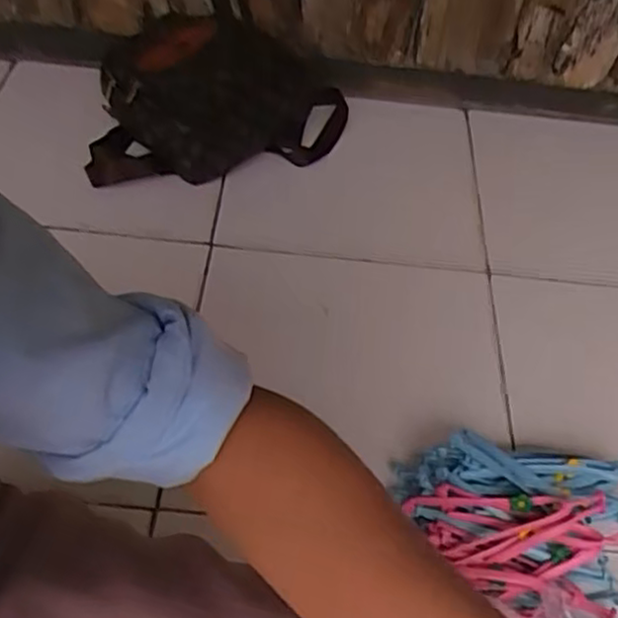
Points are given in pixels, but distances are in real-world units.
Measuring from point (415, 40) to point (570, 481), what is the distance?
725 millimetres

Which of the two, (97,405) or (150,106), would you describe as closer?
(97,405)

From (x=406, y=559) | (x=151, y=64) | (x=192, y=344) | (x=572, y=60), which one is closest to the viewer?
(x=406, y=559)

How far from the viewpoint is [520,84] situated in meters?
1.176

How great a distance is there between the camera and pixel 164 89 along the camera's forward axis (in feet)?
3.240

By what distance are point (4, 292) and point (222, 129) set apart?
0.820 metres

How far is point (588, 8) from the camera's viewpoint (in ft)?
3.569

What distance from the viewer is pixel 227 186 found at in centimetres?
102.9

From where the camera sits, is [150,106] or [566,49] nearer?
[150,106]

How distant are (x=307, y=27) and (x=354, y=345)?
1.731 ft

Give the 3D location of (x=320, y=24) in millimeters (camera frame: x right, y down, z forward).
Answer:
(18, -443, 1105)

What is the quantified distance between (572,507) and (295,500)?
0.522 metres

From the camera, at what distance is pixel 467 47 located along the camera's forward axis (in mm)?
1151

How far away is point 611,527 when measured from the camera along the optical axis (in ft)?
2.367

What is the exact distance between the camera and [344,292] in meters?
0.945

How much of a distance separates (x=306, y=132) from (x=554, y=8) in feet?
1.384

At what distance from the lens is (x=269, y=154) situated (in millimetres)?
1054

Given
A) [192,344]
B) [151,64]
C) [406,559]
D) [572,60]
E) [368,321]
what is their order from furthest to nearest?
[572,60], [151,64], [368,321], [192,344], [406,559]

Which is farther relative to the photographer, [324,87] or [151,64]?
[324,87]

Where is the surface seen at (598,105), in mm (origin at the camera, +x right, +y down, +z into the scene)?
(483, -340, 1185)

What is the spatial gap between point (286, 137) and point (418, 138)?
8.30 inches

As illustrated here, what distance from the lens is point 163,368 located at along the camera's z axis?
28.7cm

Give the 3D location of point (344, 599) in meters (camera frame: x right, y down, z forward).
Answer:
(0.013, 0.106, 0.256)
